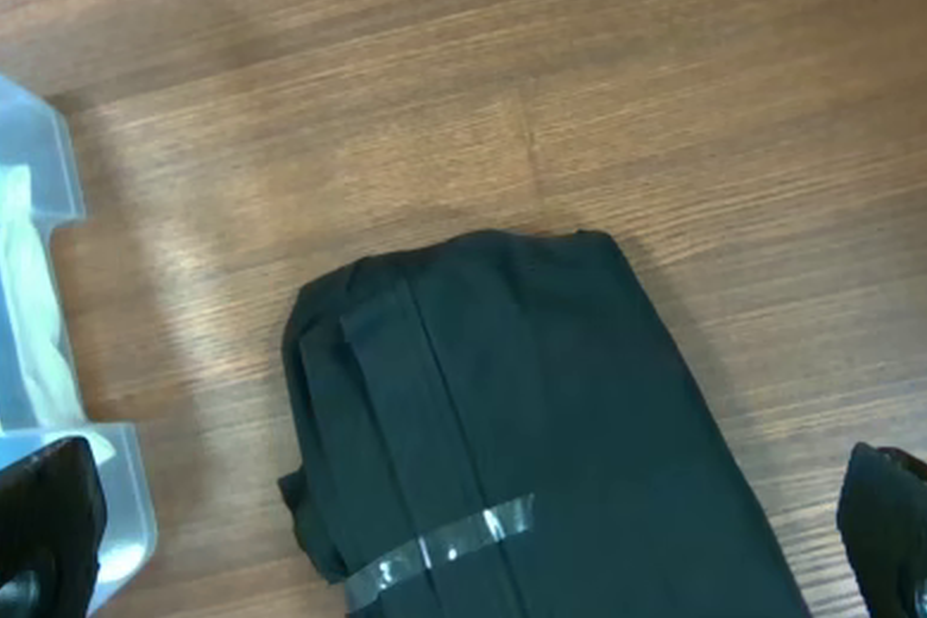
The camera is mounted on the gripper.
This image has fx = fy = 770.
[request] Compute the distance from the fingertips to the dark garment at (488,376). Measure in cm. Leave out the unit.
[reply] 22.4
